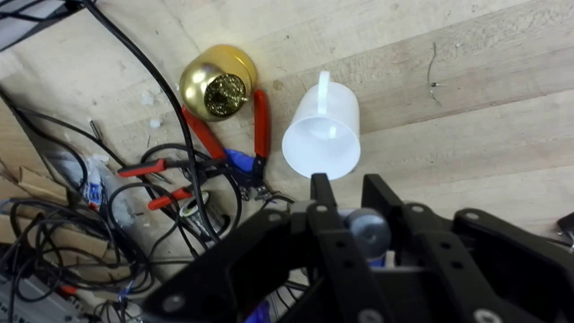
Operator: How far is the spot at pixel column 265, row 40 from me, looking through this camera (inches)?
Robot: 13.2 inches
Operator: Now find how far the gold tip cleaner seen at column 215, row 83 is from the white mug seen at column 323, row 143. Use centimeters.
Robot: 11.6 centimeters
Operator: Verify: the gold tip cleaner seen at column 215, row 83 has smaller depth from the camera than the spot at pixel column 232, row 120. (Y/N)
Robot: Y
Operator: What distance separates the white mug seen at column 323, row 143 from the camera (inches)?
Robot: 12.0 inches
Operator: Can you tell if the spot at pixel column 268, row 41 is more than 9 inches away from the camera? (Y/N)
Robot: Y
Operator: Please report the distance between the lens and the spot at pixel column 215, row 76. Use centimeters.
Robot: 30.4 centimeters
